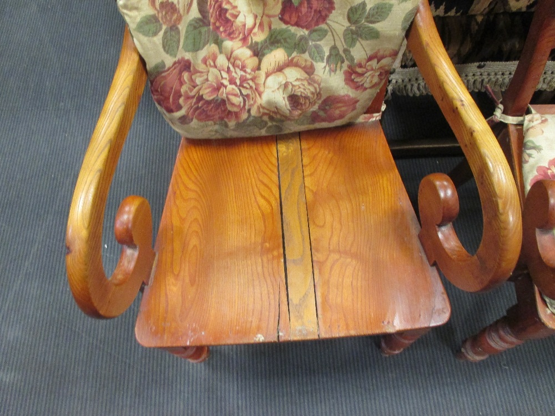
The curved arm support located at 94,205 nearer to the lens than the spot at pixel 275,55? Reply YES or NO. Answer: YES
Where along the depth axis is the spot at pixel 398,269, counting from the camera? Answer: 85cm
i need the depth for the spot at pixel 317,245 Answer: 88cm
